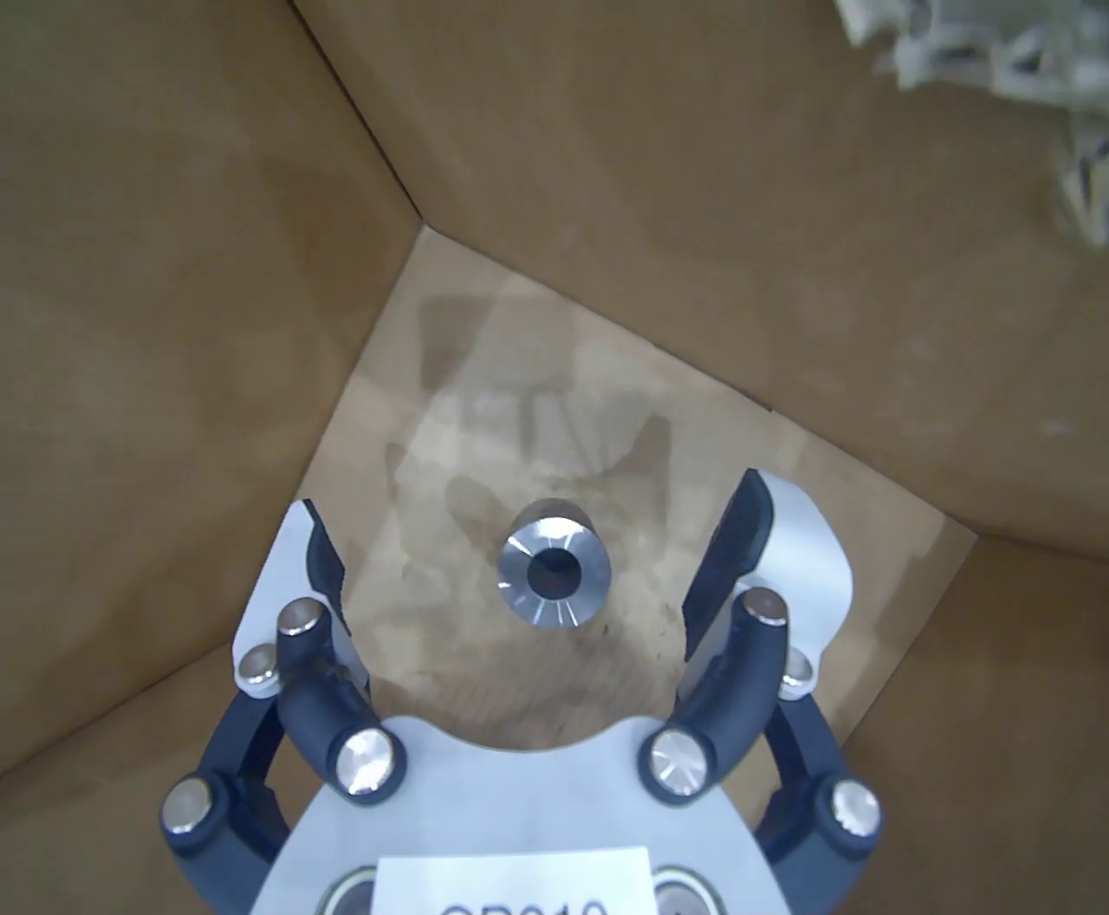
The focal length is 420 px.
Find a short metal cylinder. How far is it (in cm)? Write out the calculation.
Pixel: (552, 567)
Endpoints: (505, 542), (608, 588)
Span in the image = sqrt((608 - 505)**2 + (588 - 542)**2) = 113 px
Real span ~ 3.7 cm
Depth = focal length * real span / span in the image = 420 * 3.7 / 113 = 13.8 cm
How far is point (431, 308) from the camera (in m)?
0.188
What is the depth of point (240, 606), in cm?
19.4
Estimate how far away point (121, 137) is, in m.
0.070
